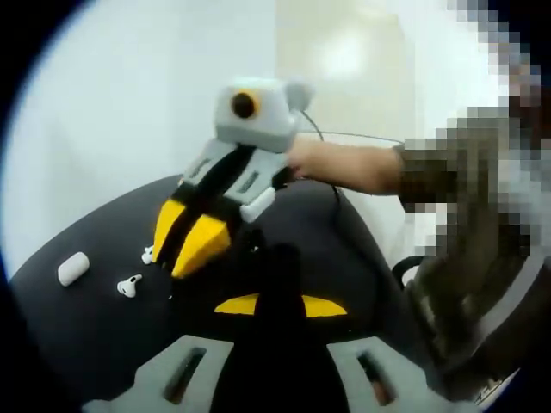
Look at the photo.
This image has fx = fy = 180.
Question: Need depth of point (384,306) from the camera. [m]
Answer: 0.108 meters.

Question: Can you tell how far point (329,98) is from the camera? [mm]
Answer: 579 millimeters.

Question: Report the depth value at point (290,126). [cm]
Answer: 14.0 centimeters.

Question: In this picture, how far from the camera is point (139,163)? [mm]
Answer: 544 millimeters.

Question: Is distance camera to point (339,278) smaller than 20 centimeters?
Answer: Yep.

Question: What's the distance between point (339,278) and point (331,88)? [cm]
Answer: 68.7 centimeters.

